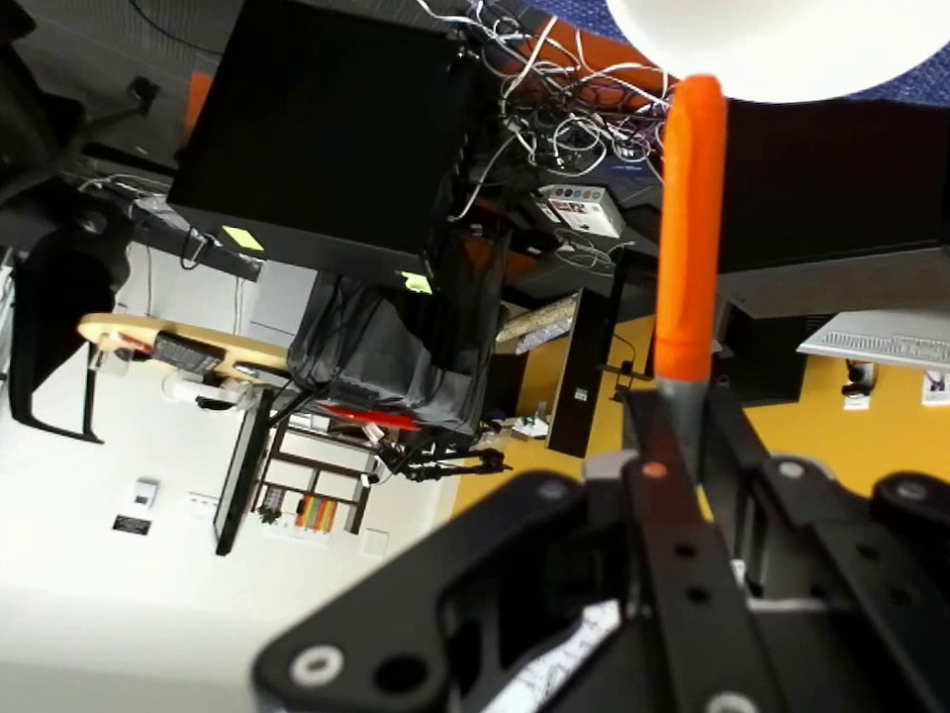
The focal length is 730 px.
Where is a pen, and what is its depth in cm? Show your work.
Position in the image: (689, 239)
Endpoints: (658, 274), (715, 277)
Apparent span = sqrt((715 - 658)**2 + (277 - 274)**2) = 57 px
Actual span ~ 1.2 cm
Distance from the camera = focal length * actual span / apparent span = 730 * 1.2 / 57 = 15.4 cm
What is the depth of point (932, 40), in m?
0.193
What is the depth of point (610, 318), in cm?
276.9
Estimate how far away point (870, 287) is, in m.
1.269
